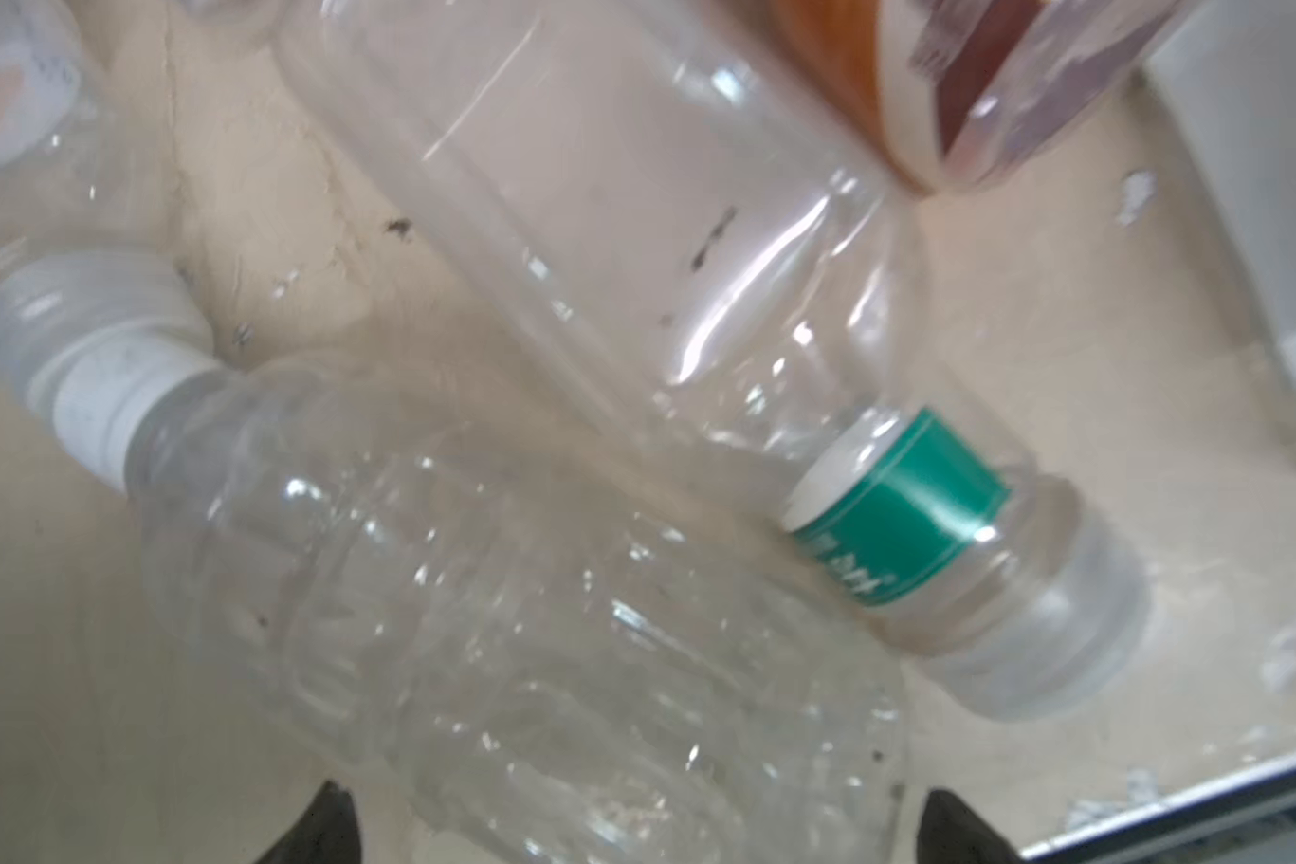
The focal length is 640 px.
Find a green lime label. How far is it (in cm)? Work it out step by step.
Location: (921, 507)
Endpoints: (840, 583), (975, 456)
Size in the image = √((975 − 840)² + (583 − 456)²) = 185 px
Actual size ≈ 2.9 cm
Depth = focal length × actual size ÷ size in the image = 640 × 2.9 ÷ 185 = 10.0 cm
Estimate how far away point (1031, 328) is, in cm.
13.8
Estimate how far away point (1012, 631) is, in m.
0.100
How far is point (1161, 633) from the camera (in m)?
0.132
